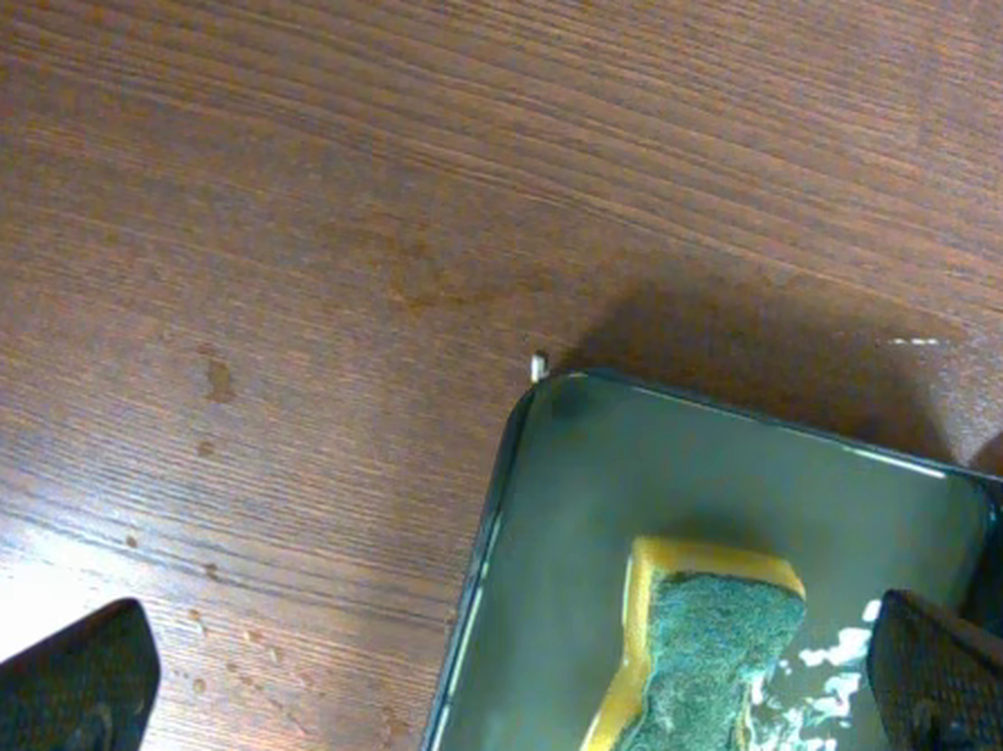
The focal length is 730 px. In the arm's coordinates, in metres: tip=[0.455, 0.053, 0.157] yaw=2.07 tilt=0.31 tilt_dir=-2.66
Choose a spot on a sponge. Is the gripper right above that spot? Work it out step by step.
Sponge: at (712, 613)
Going straight down, the gripper lands at: (513, 409)
Error right in the image ≈ 0.066 m
Error up in the image ≈ -0.065 m
Image right, in the arm's axes = (cos(yaw), sin(yaw)) = (cos(2.07), sin(2.07)) = (-0.479, 0.878)
Image up, in the arm's axes = (-sin(yaw), cos(yaw)) = (-0.878, -0.479)
Move = error right × image right + error up × image up = 0.066 × (-0.479, 0.878) + (-0.065) × (-0.878, -0.479) = (0.025, 0.089) m
Goal = tip + move = (0.455, 0.053) + (0.025, 0.089) = (0.480, 0.142) m
Length of the move = √(0.025² + 0.089²) = 0.092 m
Lined up (within 0.02 m)? 0.092 ≥ 0.02, so no
